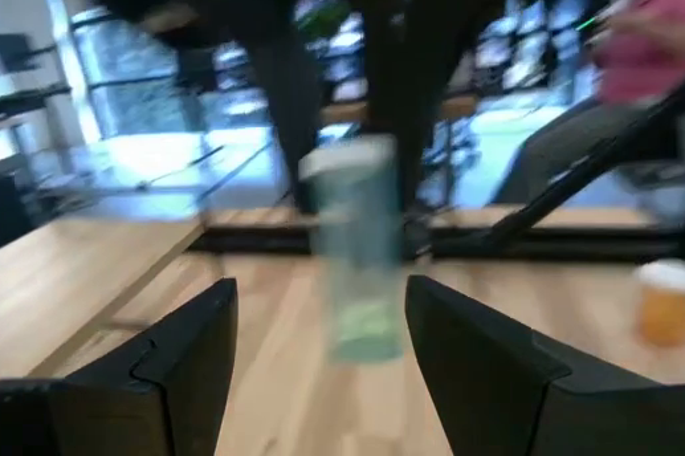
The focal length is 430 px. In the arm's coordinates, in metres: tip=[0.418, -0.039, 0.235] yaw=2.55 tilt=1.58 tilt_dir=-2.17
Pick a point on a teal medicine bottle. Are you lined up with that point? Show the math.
Teal medicine bottle: at (359, 249)
Spot straight below the gripper: below the picture
Gap right in the picture: about 0.014 m
Gap up in the picture: about 0.019 m
Picture right, in the arm's axes = (cos(yaw), sin(yaw)) = (cos(2.55), sin(2.55)) = (-0.830, 0.558)
Picture up, in the arm's axes = (-sin(yaw), cos(yaw)) = (-0.558, -0.830)
Move = gap right * picture right + gap up * picture up = 0.014 * (-0.830, 0.558) + 0.019 * (-0.558, -0.830) = (-0.022, -0.008) m
Target = tip + move = (0.418, -0.039) + (-0.022, -0.008) = (0.396, -0.047) m
Distance to move = sqrt((-0.022)^2 + (-0.008)^2) = 0.023 m
Lined up (within 0.02 m)? 0.023 >= 0.02, so no
